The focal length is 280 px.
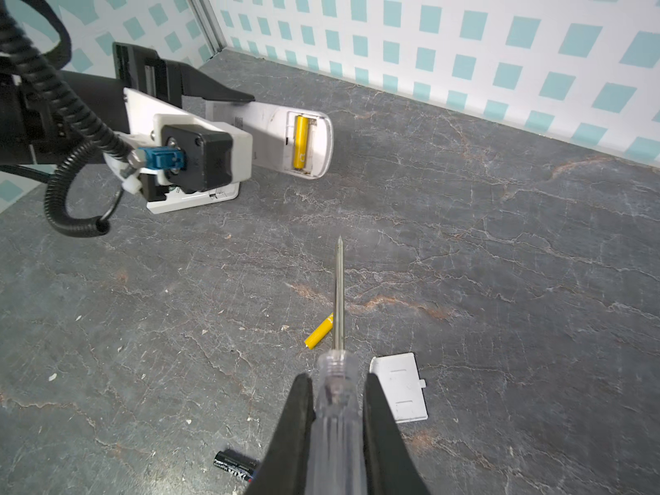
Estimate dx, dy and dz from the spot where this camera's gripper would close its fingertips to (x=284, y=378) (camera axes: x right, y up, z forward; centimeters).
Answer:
(-4.5, -6.8, 17.0)

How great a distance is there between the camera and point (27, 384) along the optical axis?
0.310 m

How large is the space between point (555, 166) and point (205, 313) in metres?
0.443

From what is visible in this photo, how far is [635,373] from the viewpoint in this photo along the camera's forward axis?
22.0 centimetres

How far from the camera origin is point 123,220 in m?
0.408

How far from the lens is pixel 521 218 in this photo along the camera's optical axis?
30.1 centimetres

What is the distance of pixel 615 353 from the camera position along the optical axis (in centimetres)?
22.8

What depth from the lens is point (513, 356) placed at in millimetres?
241

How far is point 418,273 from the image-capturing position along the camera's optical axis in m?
0.292

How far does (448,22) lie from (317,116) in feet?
0.902

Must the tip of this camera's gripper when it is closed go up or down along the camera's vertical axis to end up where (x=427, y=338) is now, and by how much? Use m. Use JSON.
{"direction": "down", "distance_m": 0.033}

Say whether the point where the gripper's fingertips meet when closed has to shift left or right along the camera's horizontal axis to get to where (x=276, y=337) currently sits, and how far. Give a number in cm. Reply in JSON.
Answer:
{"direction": "left", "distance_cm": 5.6}

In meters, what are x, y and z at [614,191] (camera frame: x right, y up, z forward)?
(0.317, 0.059, 0.296)

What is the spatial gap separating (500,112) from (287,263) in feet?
1.238

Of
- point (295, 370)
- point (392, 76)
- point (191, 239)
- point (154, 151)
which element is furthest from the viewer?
point (392, 76)

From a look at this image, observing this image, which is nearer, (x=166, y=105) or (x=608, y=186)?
(x=166, y=105)

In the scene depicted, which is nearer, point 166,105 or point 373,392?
point 373,392

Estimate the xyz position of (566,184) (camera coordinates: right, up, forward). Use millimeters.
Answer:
(275, 69, 310)

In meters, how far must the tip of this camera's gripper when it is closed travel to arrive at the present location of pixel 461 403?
0.188

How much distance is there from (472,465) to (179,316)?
0.306 m

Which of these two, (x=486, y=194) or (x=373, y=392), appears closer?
(x=373, y=392)

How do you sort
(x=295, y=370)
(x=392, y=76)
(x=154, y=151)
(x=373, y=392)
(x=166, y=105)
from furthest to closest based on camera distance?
(x=392, y=76), (x=295, y=370), (x=166, y=105), (x=154, y=151), (x=373, y=392)

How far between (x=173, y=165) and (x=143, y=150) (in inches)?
0.58

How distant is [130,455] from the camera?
25.9 cm

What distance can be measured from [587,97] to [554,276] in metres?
0.234

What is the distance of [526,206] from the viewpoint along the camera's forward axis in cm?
30.6

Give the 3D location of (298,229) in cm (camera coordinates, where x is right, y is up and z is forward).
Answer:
(-3.8, 2.2, 34.7)
